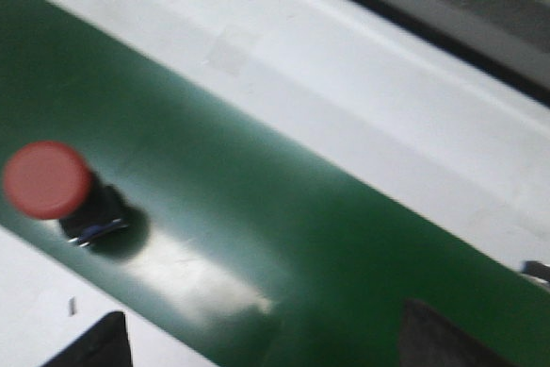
Q1. Operator check: the red button at pixel (47,175) left or right of TCP?
A1. left

Q2. how much further does the gripper need to advance to be level with the red button at pixel (47,175)
A2. 66 millimetres

Q3. Which one, up or down in the camera frame, makes the tool point straight at the red button at pixel (47,175)?
A3. up

